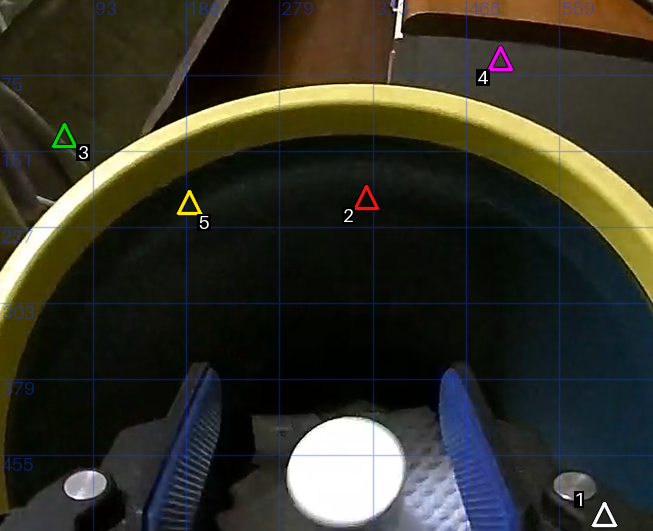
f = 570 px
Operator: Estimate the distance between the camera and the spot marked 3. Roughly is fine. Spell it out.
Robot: six hundred seventy-one millimetres
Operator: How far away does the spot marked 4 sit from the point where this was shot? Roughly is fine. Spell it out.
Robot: four hundred fifty-four millimetres
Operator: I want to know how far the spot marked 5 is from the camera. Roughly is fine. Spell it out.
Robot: two hundred seven millimetres
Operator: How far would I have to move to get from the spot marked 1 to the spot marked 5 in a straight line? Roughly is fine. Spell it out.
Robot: one hundred seventy-five millimetres
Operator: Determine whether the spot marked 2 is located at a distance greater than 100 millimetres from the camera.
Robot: yep
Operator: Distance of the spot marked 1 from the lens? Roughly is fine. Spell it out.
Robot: seventy millimetres
